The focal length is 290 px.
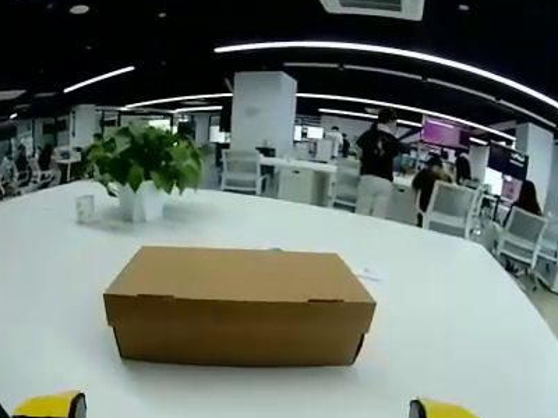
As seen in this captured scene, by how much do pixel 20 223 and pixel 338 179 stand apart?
3.023 m

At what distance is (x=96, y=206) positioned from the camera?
39.86 inches

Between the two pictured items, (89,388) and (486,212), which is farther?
(486,212)

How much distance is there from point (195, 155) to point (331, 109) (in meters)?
5.916

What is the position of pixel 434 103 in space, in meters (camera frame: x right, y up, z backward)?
(3.485, 2.484, -5.696)

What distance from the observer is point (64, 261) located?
1.696ft

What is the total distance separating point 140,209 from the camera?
821mm

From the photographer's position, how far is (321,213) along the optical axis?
3.634 feet

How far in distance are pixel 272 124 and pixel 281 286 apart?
574.7 cm

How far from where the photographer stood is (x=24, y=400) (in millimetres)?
174

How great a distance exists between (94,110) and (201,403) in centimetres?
674.2

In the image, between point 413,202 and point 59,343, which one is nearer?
point 59,343

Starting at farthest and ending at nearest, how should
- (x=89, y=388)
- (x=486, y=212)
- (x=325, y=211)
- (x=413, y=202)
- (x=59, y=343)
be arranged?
(x=486, y=212), (x=413, y=202), (x=325, y=211), (x=59, y=343), (x=89, y=388)

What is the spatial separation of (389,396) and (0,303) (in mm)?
626

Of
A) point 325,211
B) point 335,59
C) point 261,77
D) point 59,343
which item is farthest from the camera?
point 261,77

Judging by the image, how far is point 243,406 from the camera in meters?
0.246

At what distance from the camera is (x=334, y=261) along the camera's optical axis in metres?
0.414

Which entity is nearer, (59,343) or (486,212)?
(59,343)

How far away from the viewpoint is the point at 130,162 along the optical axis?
74.2cm

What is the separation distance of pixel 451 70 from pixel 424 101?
1.575 m

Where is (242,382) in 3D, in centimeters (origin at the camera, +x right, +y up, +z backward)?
(-3.7, -18.8, -28.0)

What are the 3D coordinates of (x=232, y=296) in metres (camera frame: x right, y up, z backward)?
(-0.047, -0.088, -0.287)

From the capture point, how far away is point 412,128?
5954 mm
